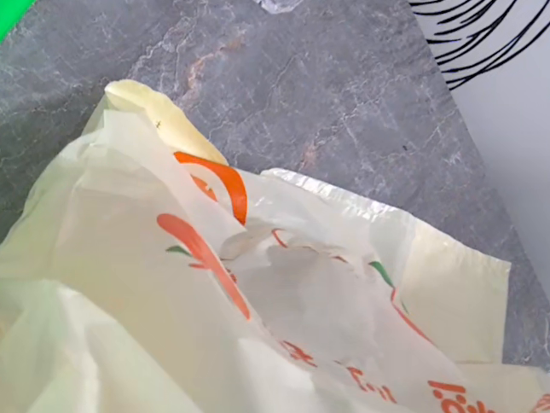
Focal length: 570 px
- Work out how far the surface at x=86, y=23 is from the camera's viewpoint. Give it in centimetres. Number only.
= 38.5
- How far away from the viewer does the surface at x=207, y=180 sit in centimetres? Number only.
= 31.9
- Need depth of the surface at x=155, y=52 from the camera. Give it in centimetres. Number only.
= 41.9
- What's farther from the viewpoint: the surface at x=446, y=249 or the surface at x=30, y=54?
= surface at x=446, y=249
